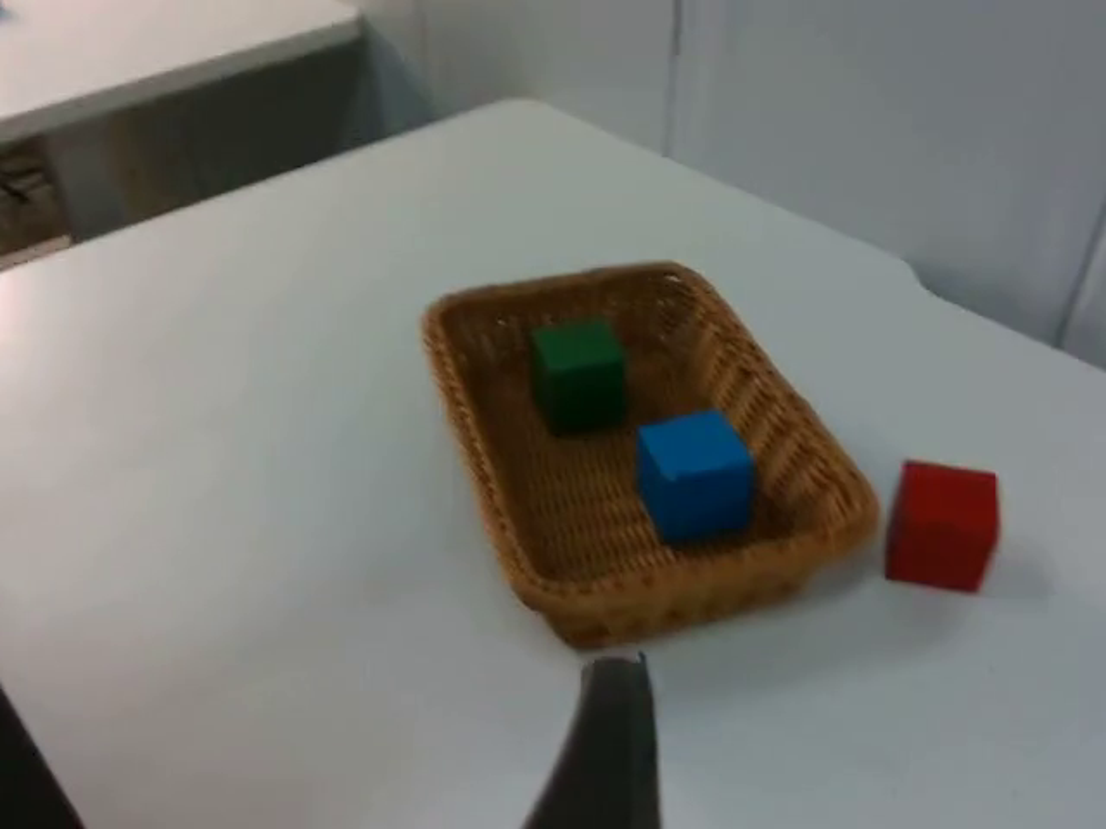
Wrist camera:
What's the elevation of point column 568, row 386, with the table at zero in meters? It's 0.05 m up.
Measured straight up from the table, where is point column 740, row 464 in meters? Its height is 0.06 m.
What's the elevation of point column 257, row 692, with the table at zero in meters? Its height is 0.00 m.
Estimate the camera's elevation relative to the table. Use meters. It's 0.44 m up.
